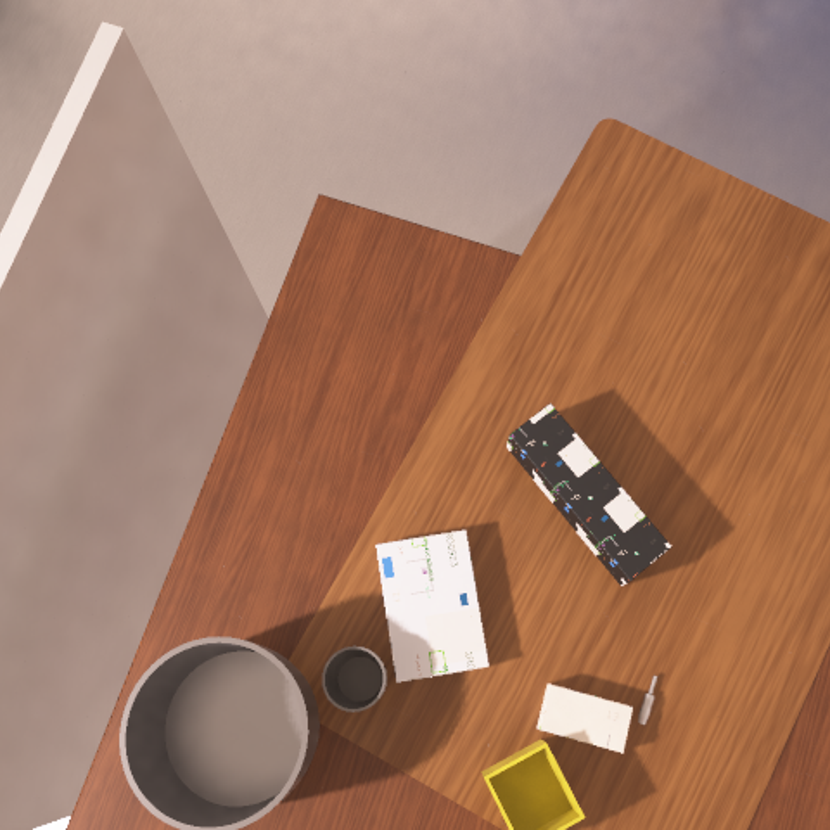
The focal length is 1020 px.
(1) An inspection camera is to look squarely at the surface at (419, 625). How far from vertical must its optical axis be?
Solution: 0°
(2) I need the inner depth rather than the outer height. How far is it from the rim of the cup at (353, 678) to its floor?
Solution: 5.9 centimeters
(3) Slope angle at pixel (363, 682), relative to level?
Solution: 0°
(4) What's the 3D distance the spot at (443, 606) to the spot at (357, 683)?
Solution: 10.7 centimeters
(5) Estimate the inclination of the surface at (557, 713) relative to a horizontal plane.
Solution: 0°
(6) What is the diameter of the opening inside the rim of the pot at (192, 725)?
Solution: 14.2 centimeters
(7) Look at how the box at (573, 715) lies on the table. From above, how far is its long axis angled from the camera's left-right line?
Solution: 16°
